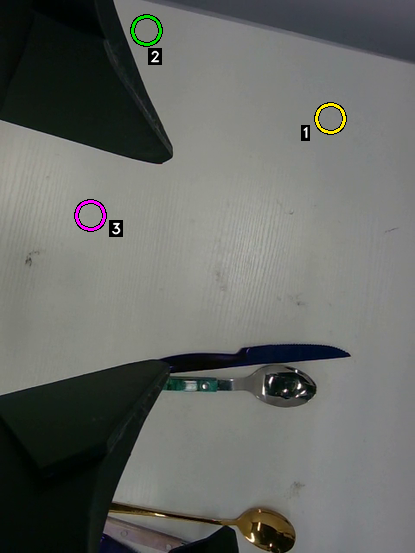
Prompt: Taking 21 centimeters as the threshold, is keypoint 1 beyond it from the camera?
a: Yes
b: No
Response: a: Yes

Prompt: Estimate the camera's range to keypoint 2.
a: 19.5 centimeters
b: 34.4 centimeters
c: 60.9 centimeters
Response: b: 34.4 centimeters

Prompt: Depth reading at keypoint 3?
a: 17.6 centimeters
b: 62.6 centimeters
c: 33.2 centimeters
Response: c: 33.2 centimeters

